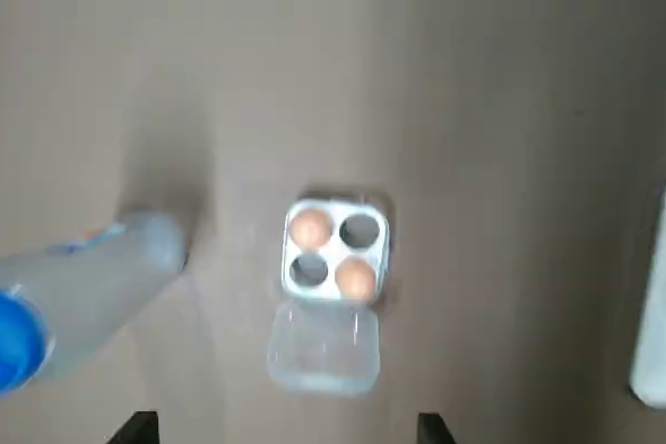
Operator: Are you pointing at the egg box seen at (x=336, y=247) closely enough that the miss is under 2 cm? (Y/N)
Robot: N
Operator: 20 cm forward along the gripper axis — would that still leave it short of the egg box seen at (x=336, y=247)? (Y/N)
Robot: Y
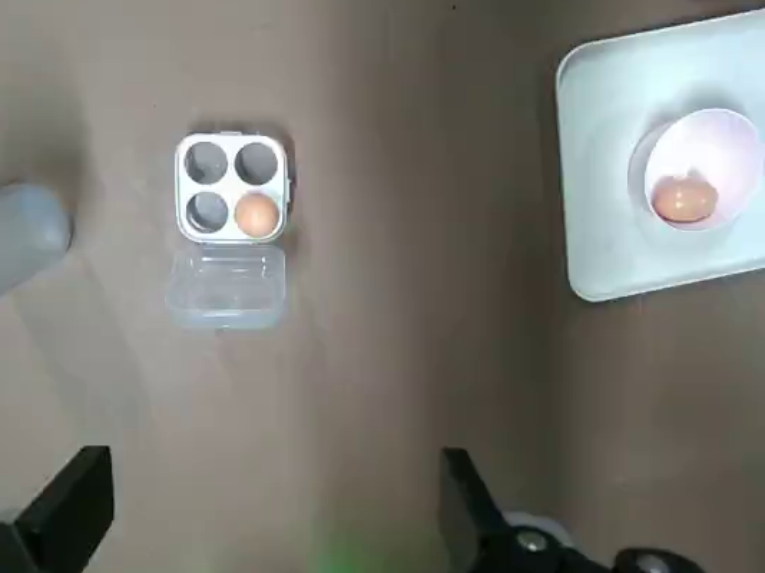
Operator: Are you pointing at the four-cell egg carton seen at (x=228, y=281) closely enough that the miss is under 4.9 cm? (Y/N)
Robot: N
Operator: 90 cm forward along the gripper axis — would that still leave it short of the four-cell egg carton seen at (x=228, y=281)? (Y/N)
Robot: N
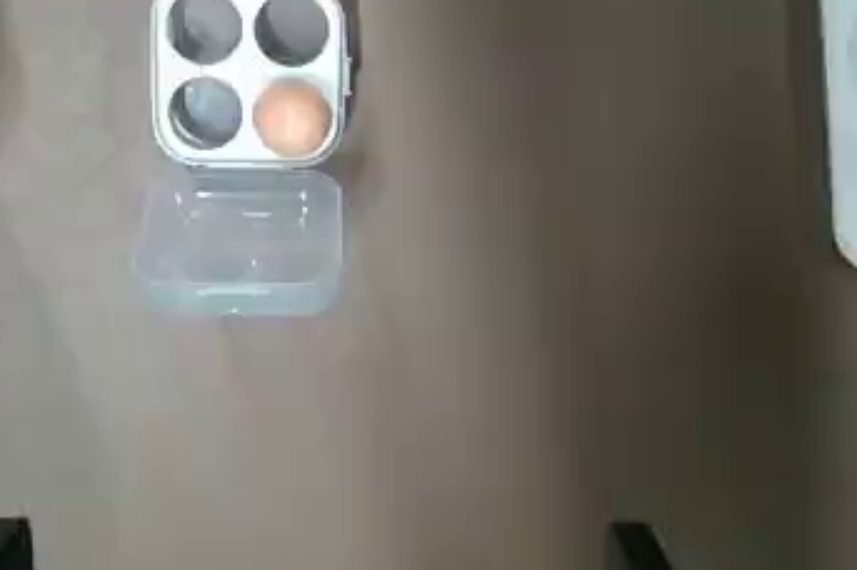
Operator: 30 cm forward along the gripper axis — would that still leave it short of the egg box seen at (x=236, y=38)? (Y/N)
Robot: Y
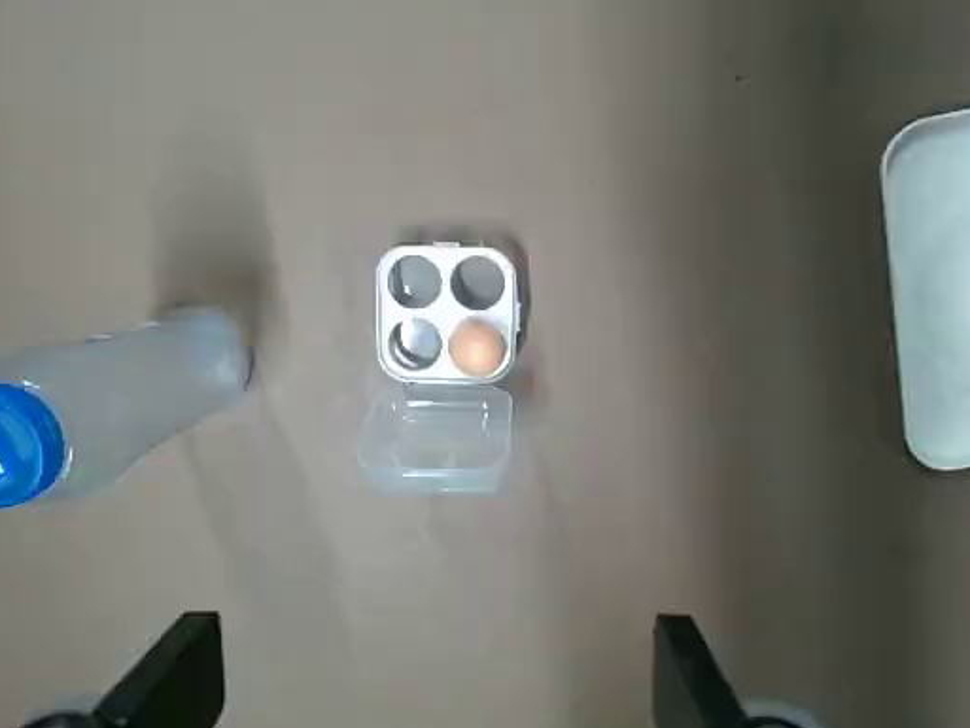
Operator: 26 cm forward along the gripper axis — would that still leave it short of the egg carton seen at (x=433, y=286)? (Y/N)
Robot: Y
